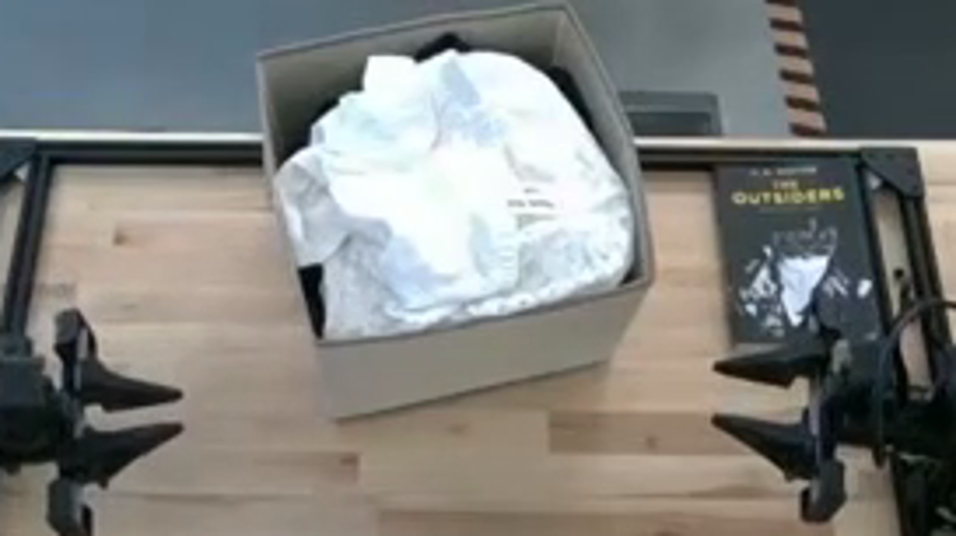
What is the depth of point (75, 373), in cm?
88.9
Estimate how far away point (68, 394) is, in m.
0.873
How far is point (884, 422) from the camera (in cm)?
81.2
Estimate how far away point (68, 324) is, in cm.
88.5
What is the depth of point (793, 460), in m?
0.878
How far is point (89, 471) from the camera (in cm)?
84.0
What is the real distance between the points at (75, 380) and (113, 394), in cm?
3.3
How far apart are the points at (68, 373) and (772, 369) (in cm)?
56.5
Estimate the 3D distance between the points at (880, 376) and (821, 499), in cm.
10.0
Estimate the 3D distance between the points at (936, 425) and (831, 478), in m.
0.103
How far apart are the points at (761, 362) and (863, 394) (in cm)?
9.7
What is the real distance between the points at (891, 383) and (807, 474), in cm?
10.5
